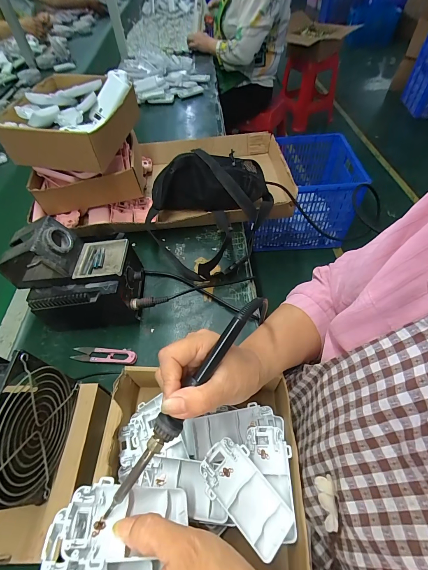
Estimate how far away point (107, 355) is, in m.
0.41
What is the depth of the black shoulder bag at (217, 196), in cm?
54.6
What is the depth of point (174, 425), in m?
0.23
